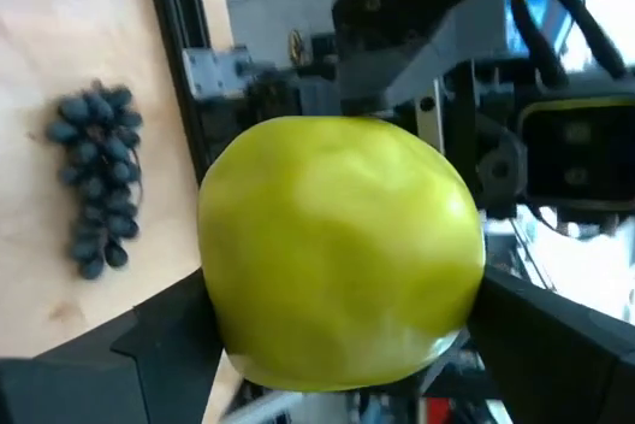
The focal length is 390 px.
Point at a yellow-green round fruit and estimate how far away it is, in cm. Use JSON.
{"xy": [340, 223], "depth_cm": 7.7}
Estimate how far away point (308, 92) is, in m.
0.41
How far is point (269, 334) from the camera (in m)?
0.08
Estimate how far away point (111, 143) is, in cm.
29.6
